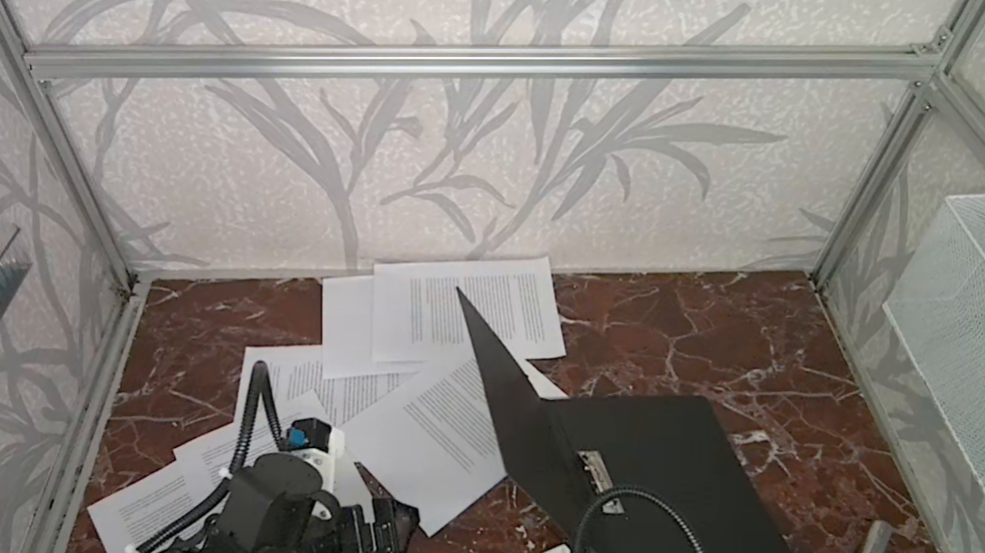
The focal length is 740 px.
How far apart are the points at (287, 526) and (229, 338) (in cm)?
64.3
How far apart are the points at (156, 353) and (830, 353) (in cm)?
105.0
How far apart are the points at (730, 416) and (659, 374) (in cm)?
11.6
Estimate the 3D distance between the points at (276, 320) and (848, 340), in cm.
94.1
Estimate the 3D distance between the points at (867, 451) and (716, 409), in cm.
20.8
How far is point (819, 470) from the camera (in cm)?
101.2
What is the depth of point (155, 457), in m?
1.017
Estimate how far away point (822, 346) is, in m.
1.159
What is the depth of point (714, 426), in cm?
104.6
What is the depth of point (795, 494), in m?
0.987
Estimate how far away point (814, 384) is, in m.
1.111
